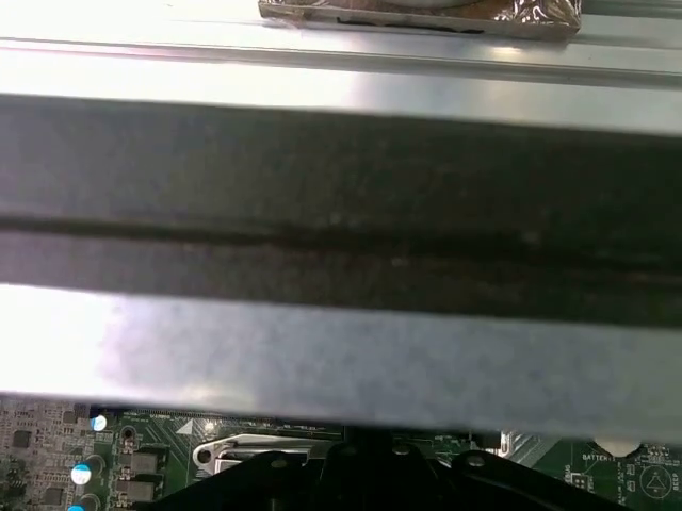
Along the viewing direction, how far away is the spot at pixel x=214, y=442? Approx. 167mm
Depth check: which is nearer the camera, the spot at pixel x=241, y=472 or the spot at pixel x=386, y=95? The spot at pixel x=241, y=472
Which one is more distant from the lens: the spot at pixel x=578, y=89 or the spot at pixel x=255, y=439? The spot at pixel x=578, y=89
